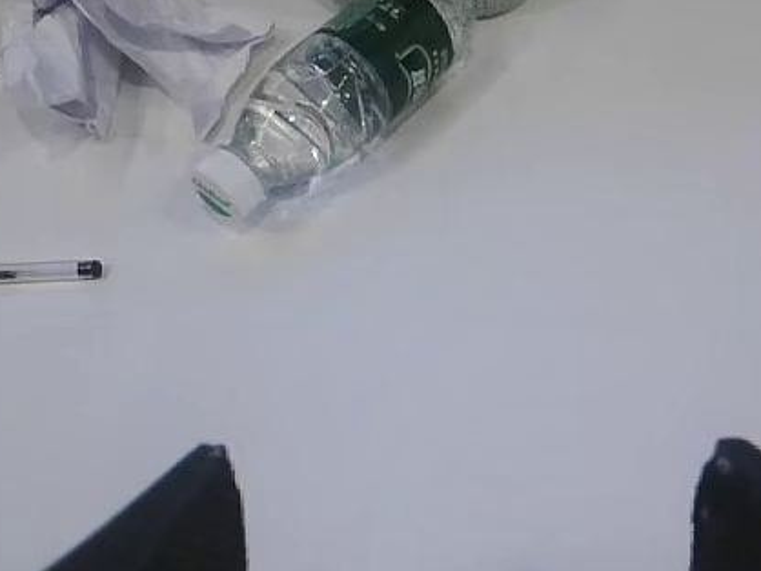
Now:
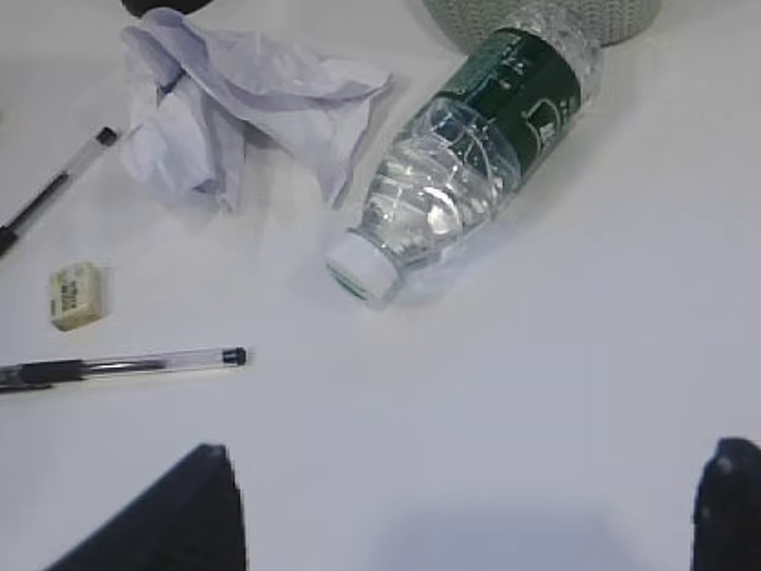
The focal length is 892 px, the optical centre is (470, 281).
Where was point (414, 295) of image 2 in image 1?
[279, 222]
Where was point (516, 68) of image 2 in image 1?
[392, 13]
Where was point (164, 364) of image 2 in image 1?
[15, 274]
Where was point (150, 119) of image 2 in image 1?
[23, 37]
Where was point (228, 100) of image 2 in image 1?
[106, 29]
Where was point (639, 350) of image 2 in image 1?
[492, 275]
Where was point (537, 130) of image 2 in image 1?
[409, 73]
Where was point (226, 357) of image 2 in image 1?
[81, 269]
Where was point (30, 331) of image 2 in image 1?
out of view
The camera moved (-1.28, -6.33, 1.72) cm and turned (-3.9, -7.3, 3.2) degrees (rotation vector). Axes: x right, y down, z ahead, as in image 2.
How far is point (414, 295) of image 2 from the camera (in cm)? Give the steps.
Same point in image 1: (279, 222)
Lens distortion: small
Corrected for the turn = (279, 222) rotated by (3.9, 7.3, -3.2) degrees = (390, 170)
Shift in y = 170 − 295 = -125 px
Pixels from centre = 170 − 281 = -111 px
Depth = (focal length × move down − pixels from centre × move ahead) ÷ shift = (892 × (-6.33) − (-111) × 1.72) ÷ (-125) = (-5646.36 − (-190.92)) ÷ (-125) = -5455.44 ÷ (-125) = 43.6 cm
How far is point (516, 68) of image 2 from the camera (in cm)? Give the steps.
Same point in image 1: (392, 13)
Lens distortion: small
Corrected for the turn = (392, 13) rotated by (3.9, 7.3, -3.2) degrees = (489, -52)
Shift in y = -52 − 68 = -120 px
Pixels from centre = -52 − 281 = -333 px
Depth = (focal length × move down − pixels from centre × move ahead) ÷ shift = (892 × (-6.33) − (-333) × 1.72) ÷ (-120) = (-5646.36 − (-572.76)) ÷ (-120) = -5073.6 ÷ (-120) = 42.3 cm
